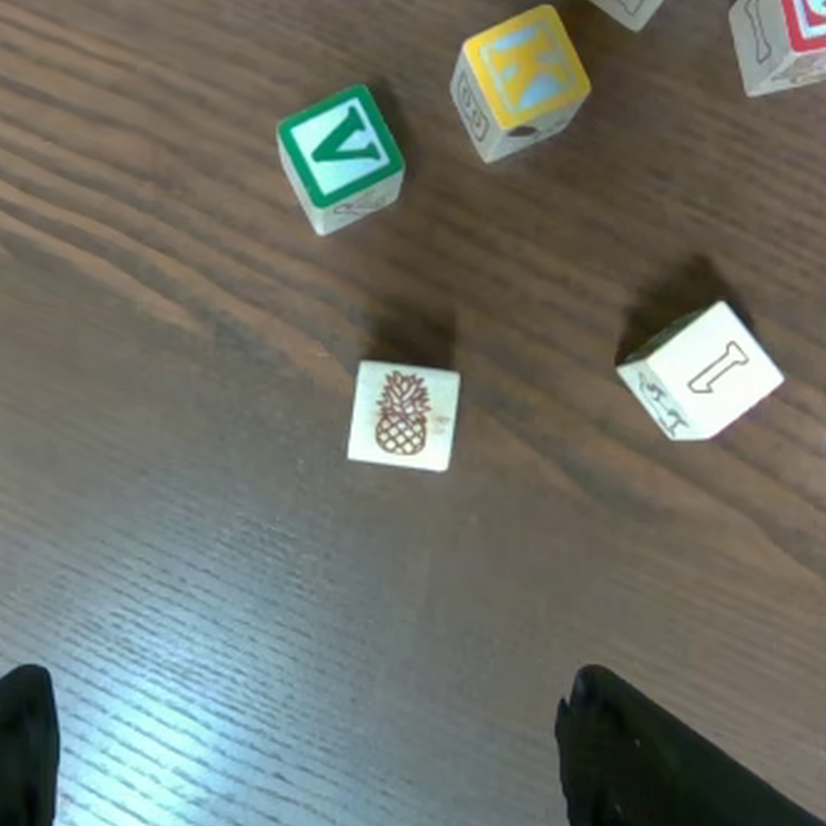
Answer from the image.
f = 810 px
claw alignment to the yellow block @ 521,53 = 66 millimeters to the right, 68 millimeters up
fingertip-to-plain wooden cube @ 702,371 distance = 191 millimeters
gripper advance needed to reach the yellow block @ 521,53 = 194 millimeters
